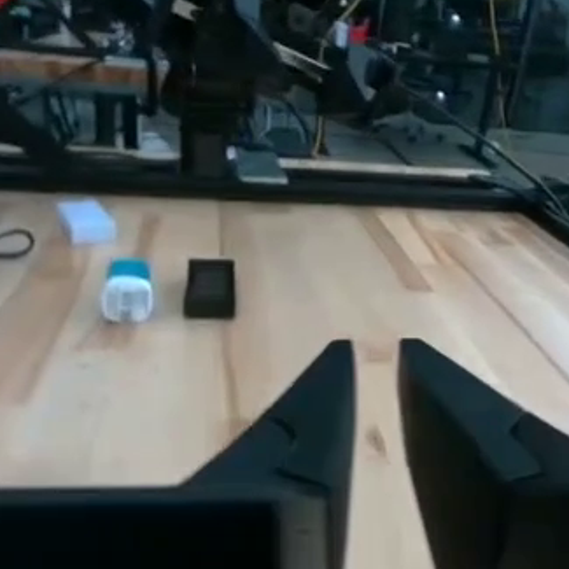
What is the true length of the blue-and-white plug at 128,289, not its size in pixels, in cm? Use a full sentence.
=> End to end, the blue-and-white plug at 128,289 spans about 4.0 cm.
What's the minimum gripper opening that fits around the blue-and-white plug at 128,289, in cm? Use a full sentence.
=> For the blue-and-white plug at 128,289, the width is 2.8 cm.
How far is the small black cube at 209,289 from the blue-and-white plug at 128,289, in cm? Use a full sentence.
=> The distance from the small black cube at 209,289 to the blue-and-white plug at 128,289 is 5.4 cm.
